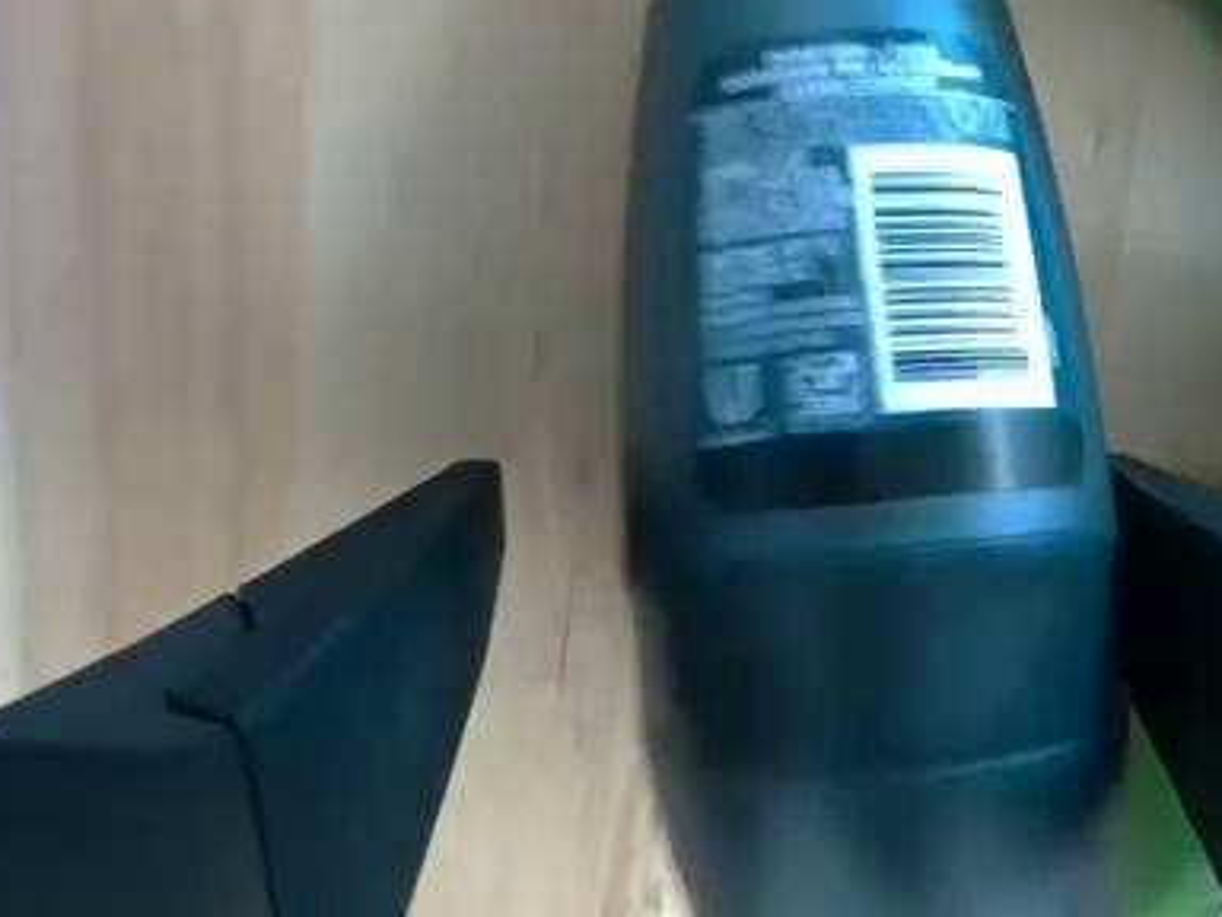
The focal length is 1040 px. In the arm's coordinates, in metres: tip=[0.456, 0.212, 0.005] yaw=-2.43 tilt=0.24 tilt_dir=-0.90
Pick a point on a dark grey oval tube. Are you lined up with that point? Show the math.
Dark grey oval tube: pixel (867, 249)
Going straight down, the gripper lands at: (822, 522)
Gap right in the image ~ 0.000 m
Gap up in the image ~ 0.029 m
Image right, in the arm's axes = (cos(yaw), sin(yaw)) = (cos(-2.43), sin(-2.43)) = (-0.757, -0.653)
Image up, in the arm's axes = (-sin(yaw), cos(yaw)) = (0.653, -0.757)
Move = gap right * image right + gap up * image up = 0.000 * (-0.757, -0.653) + 0.029 * (0.653, -0.757) = (0.019, -0.022) m
New position = tip + move = (0.456, 0.212) + (0.019, -0.022) = (0.475, 0.190) m
Length of the move = sqrt(0.019**2 + (-0.022)**2) = 0.029 m
Lined up (within 0.02 m)? 0.029 >= 0.02, so no
